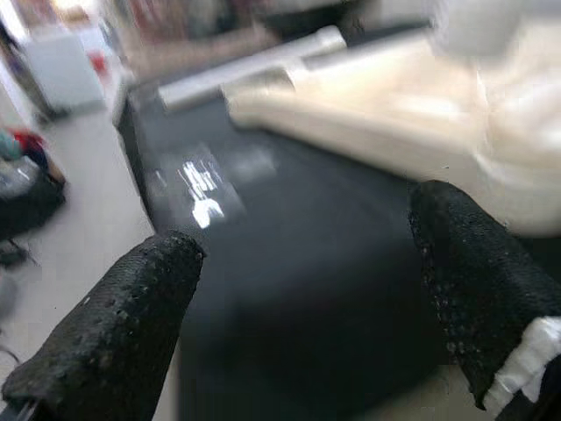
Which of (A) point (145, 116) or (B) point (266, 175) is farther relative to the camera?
(A) point (145, 116)

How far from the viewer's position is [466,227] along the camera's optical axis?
0.241 feet

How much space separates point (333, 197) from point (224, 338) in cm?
13.7

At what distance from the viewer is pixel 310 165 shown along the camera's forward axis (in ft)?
1.096

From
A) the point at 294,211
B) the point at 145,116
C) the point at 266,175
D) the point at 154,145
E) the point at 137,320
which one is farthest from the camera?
the point at 145,116

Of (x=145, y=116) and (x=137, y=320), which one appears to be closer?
(x=137, y=320)

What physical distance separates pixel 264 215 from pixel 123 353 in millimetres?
214

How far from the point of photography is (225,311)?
204 millimetres

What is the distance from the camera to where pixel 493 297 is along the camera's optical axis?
63 millimetres

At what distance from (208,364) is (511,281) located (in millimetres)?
174

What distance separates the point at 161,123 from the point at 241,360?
41.2 centimetres

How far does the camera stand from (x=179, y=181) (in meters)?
0.343

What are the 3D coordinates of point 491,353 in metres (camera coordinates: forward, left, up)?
(0.063, -0.038, -0.026)

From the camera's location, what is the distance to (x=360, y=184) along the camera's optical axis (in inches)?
11.46

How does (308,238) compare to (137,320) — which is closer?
(137,320)

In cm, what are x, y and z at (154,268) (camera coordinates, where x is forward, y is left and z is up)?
(7.5, 2.7, -1.3)

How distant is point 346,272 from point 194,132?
32.3 cm

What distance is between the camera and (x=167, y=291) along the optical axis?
7.8 cm

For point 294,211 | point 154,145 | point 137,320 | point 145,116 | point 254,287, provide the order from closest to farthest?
point 137,320 < point 254,287 < point 294,211 < point 154,145 < point 145,116

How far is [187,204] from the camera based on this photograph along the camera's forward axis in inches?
12.01

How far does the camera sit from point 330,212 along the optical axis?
0.865ft

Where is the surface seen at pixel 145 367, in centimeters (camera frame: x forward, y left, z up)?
(6.6, 2.6, -3.0)

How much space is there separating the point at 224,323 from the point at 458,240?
0.156 meters
